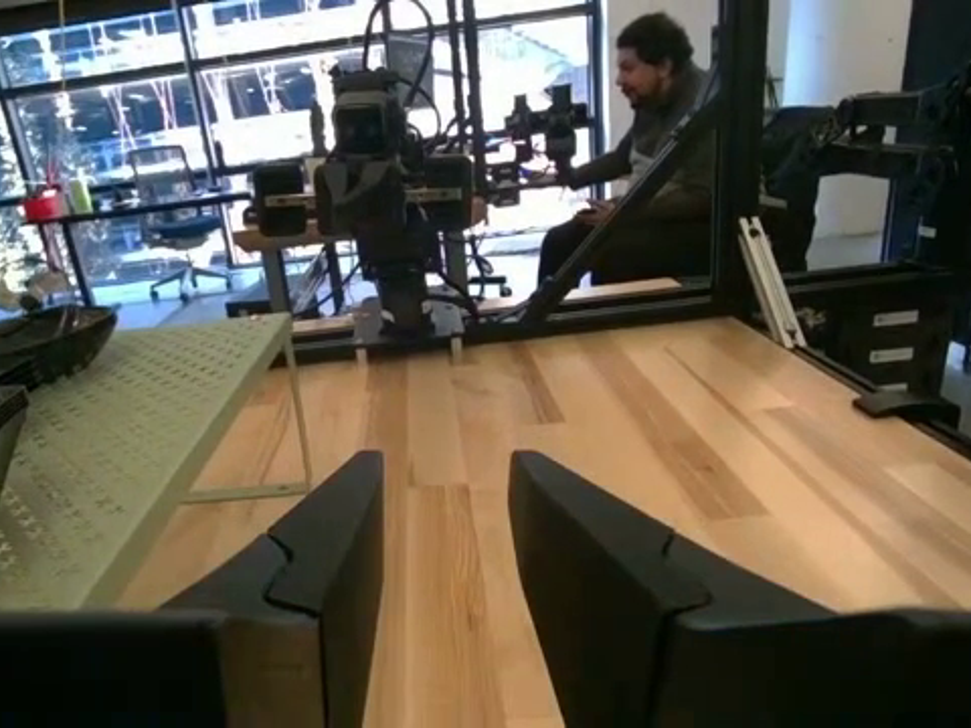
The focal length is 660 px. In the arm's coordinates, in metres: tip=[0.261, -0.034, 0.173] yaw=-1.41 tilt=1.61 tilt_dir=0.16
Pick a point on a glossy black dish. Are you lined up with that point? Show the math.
Glossy black dish: pixel (59, 334)
Spot straight below the gripper: below the image
Error right in the image ≈ -0.200 m
Error up in the image ≈ 0.252 m
Image right, in the arm's axes = (cos(yaw), sin(yaw)) = (cos(-1.41), sin(-1.41)) = (0.160, -0.987)
Image up, in the arm's axes = (-sin(yaw), cos(yaw)) = (0.987, 0.160)
Move = error right * image right + error up * image up = -0.200 * (0.160, -0.987) + 0.252 * (0.987, 0.160) = (0.217, 0.238) m
Goal = tip + move = (0.261, -0.034) + (0.217, 0.238) = (0.478, 0.204) m
Distance to move = sqrt(0.217^2 + 0.238^2) = 0.322 m
Lined up (within 0.02 m)? 0.322 >= 0.02, so no
